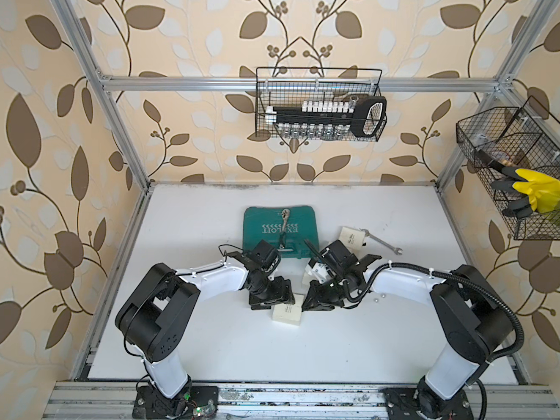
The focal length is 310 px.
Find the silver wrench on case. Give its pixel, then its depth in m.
(285, 214), 1.047 m
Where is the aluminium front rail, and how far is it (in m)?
(67, 405), 0.759 m
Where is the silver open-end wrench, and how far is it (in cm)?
(398, 250), 102.9 cm
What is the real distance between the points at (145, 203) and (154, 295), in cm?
78.6
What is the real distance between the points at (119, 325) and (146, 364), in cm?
10.7
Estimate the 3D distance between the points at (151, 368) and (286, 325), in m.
0.41
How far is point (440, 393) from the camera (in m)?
0.62
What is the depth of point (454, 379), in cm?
57.4
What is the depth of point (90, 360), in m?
0.83
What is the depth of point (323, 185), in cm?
123.1
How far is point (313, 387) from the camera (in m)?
0.78
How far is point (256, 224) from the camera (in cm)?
105.6
